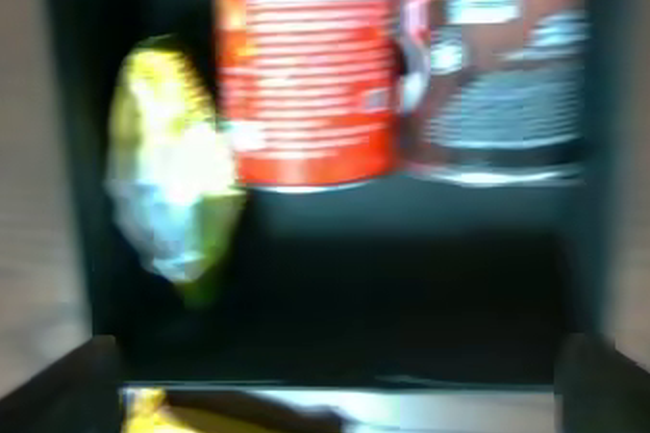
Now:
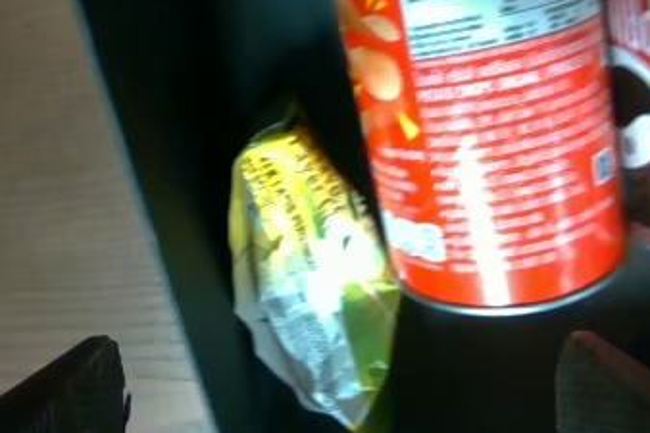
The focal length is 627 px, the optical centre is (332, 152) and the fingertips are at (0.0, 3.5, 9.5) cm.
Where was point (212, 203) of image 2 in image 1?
[102, 102]
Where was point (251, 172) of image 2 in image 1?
[136, 75]
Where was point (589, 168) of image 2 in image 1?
[365, 97]
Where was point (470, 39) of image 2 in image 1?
out of view
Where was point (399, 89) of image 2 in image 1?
[241, 23]
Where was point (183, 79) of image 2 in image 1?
[102, 4]
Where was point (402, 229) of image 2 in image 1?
[237, 128]
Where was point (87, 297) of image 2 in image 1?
out of view
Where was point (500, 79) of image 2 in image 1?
[307, 23]
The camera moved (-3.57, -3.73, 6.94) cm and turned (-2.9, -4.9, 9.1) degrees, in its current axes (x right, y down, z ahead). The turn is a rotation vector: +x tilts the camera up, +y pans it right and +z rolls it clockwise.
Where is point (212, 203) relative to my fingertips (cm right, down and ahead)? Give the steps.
Match in image 1: (102, 102)
Lens distortion: small
Corrected for the turn = (102, 102) rotated by (2.9, 4.9, -9.1) degrees = (153, 104)
Disparity in y = 104 - 203 = -99 px
Pixels from centre = 104 - 152 = -48 px
Depth = (focal length * move down - pixels from centre * move ahead) / disparity = (627 * (-3.73) - (-48) * 6.94) / (-99) = (-2338.71 - (-333.12)) / (-99) = -2005.59 / (-99) = 20.3 cm
Right of the camera = (x - centre x) * depth / focal length = (212 - 332) * 20.3 / 627 = -3.9 cm
Down from the camera = (y - centre y) * depth / focal length = (203 - 152) * 20.3 / 627 = 1.7 cm
Offset = (right, down, depth) - fingertips = (-3.9, 1.7, 20.3) - (0.0, 3.5, 9.5) = (-3.9, -1.8, 10.8) cm
Would closing now pinch that exact spot? no
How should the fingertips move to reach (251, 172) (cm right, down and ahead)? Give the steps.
Match in image 1: (136, 75)
Lens distortion: small
Corrected for the turn = (136, 75) rotated by (2.9, 4.9, -9.1) degrees = (180, 72)
Disparity in y = 72 - 172 = -100 px
Pixels from centre = 72 - 152 = -80 px
Depth = (focal length * move down - pixels from centre * move ahead) / disparity = (627 * (-3.73) - (-80) * 6.94) / (-100) = (-2338.71 - (-555.2)) / (-100) = -1783.51 / (-100) = 17.8 cm
Right of the camera = (x - centre x) * depth / focal length = (251 - 332) * 17.8 / 627 = -2.3 cm
Down from the camera = (y - centre y) * depth / focal length = (172 - 152) * 17.8 / 627 = 0.6 cm
Offset = (right, down, depth) - fingertips = (-2.3, 0.6, 17.8) - (0.0, 3.5, 9.5) = (-2.3, -2.9, 8.3) cm
Would closing now pinch that exact spot? no
